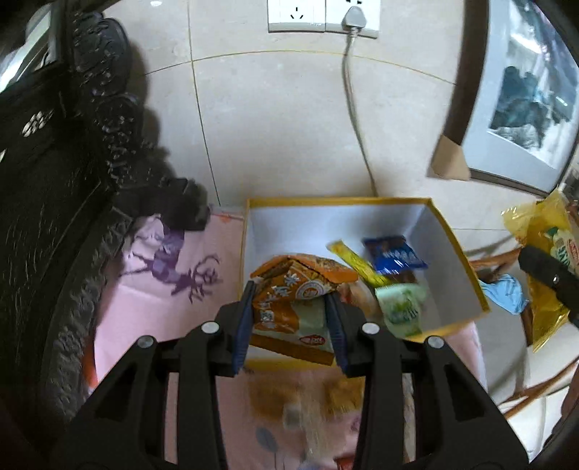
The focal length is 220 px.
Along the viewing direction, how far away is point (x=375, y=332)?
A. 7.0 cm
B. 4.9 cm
A
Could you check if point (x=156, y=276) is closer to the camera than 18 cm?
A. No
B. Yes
A
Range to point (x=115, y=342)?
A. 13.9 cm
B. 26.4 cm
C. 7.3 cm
B
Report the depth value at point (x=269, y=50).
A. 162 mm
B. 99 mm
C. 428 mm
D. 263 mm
D
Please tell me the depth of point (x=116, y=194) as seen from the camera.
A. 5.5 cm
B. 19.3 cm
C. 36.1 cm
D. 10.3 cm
C
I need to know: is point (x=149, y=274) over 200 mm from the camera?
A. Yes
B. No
A
